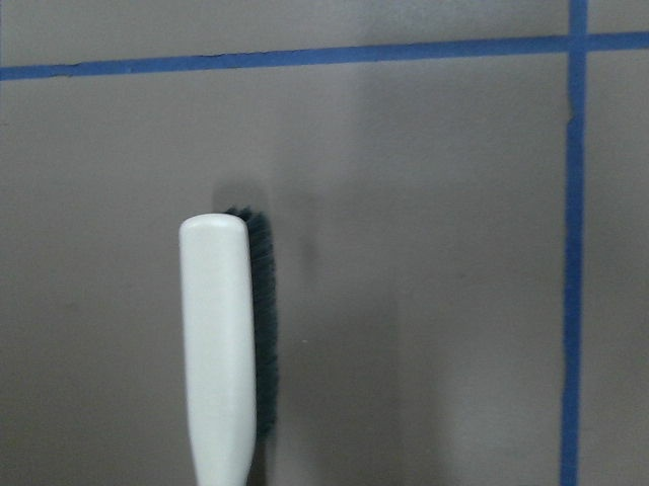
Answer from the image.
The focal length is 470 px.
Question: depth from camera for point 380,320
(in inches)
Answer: 11.7 inches, roughly.

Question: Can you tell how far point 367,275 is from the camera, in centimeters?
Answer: Somewhere near 29.7 centimeters.

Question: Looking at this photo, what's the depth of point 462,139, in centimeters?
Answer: Depth: 28.5 centimeters.

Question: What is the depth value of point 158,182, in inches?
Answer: I'd estimate 12.7 inches.

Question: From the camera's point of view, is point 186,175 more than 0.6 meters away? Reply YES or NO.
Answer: NO

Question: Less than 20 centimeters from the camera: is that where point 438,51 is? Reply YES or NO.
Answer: NO

